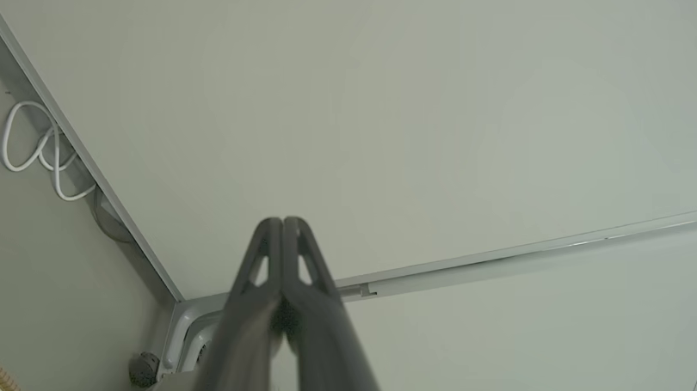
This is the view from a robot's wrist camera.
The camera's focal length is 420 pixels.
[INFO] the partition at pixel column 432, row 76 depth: 68 centimetres.
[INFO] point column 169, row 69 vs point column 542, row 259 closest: Point column 169, row 69.
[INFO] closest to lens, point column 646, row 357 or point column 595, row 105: Point column 595, row 105.
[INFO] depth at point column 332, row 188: 79 centimetres.
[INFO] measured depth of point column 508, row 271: 93 centimetres.
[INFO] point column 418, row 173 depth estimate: 78 centimetres.
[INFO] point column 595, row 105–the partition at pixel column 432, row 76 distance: 28 centimetres.
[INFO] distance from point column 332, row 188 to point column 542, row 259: 47 centimetres.
